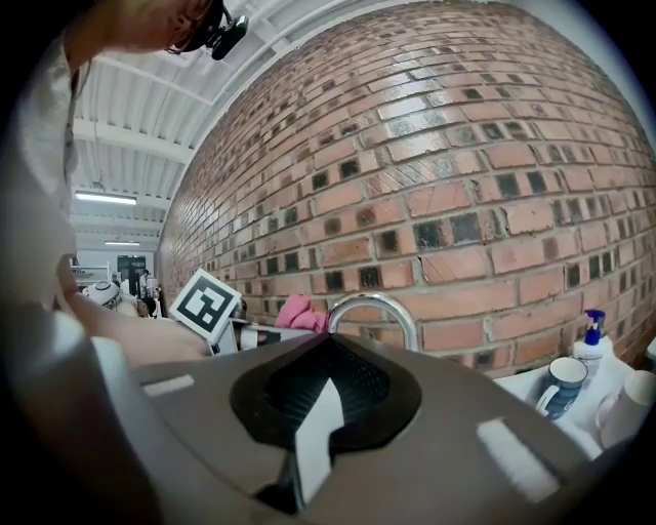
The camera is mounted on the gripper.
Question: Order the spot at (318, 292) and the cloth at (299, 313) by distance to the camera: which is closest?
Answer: cloth at (299, 313)

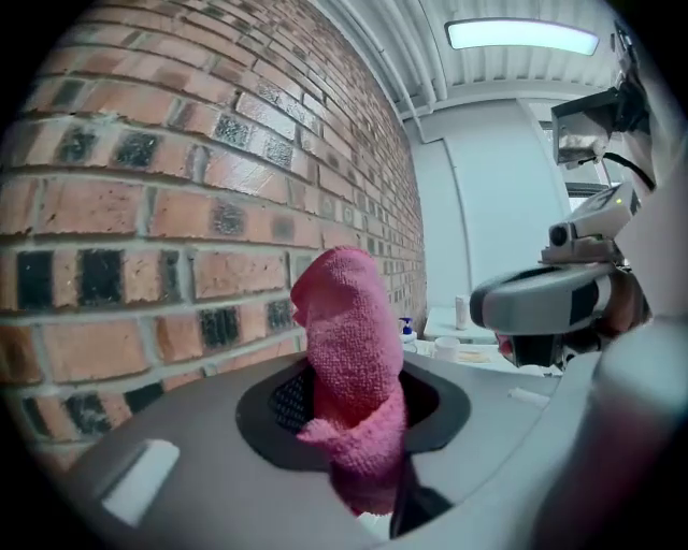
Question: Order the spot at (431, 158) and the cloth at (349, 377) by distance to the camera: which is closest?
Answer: cloth at (349, 377)

